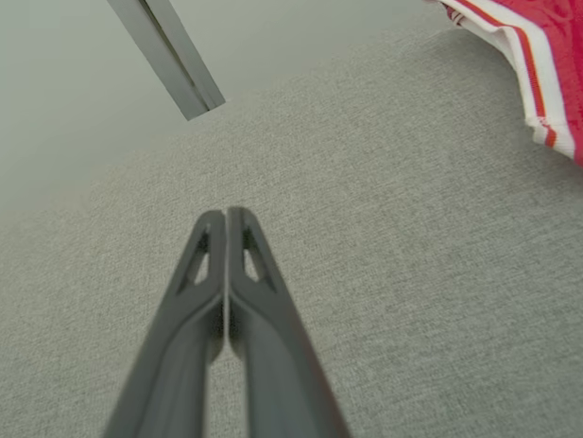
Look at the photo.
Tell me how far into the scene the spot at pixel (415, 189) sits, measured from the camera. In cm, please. Looks like 25.1 cm.
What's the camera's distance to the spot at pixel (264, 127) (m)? Approximately 0.362 m.
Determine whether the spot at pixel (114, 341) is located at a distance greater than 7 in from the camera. yes
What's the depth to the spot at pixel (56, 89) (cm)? 69.8 cm or so.
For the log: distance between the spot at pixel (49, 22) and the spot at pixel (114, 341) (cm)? roughly 58.5 cm
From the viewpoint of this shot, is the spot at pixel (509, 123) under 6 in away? no
